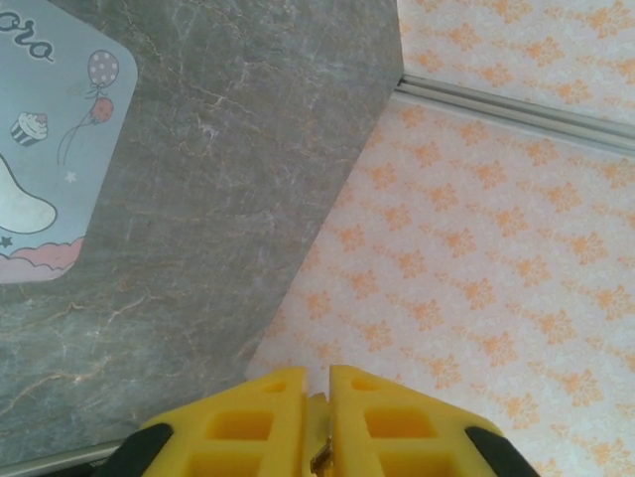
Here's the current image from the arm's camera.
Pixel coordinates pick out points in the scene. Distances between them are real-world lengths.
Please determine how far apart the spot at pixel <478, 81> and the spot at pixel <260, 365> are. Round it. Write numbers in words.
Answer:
Sixty-seven centimetres
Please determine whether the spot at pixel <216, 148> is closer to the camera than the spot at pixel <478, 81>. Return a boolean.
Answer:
True
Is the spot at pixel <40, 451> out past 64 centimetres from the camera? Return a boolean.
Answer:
False
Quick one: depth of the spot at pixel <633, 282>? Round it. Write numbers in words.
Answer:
Sixty centimetres
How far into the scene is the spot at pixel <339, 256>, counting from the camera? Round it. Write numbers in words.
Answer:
Seventy-six centimetres
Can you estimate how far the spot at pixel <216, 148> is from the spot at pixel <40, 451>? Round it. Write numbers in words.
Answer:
Thirty-two centimetres
